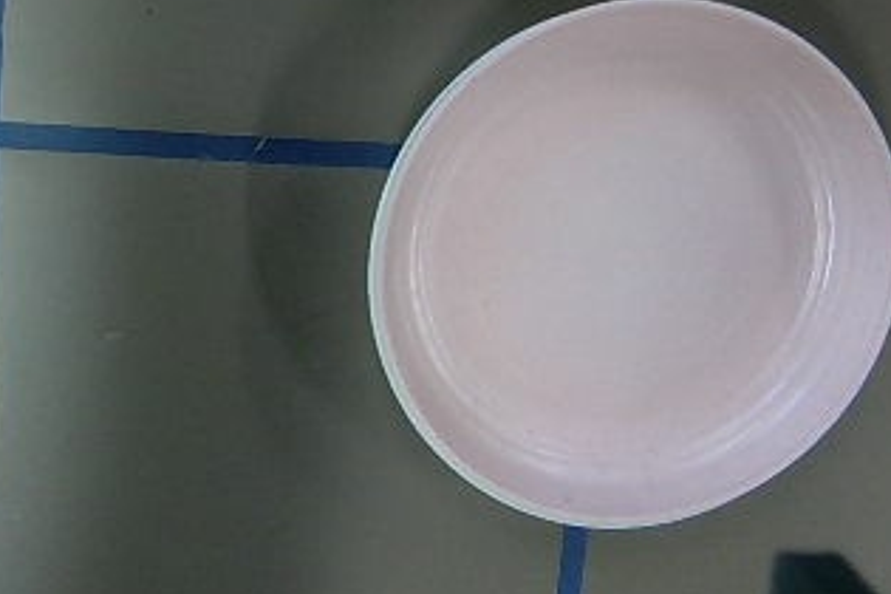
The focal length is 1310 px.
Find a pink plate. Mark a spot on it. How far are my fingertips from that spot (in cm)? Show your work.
Where the fingertips would meet: at (361, 588), depth ≈ 16.0 cm
Pink plate: at (637, 241), depth ≈ 50.6 cm
Forward = object depth - fingertip depth = 50.6 - 16.0 = 34.6 cm
Right of the fingertips ≈ 13.3 cm
Down from the fingertips ≈ -1.0 cm
Distance = sqrt(forward^2 + right^2 + down^2) = sqrt(34.6^2 + 13.3^2 + (-1.0)^2) = 37.1 cm
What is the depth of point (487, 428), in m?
0.500
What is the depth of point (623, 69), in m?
0.488
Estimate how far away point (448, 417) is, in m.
0.492
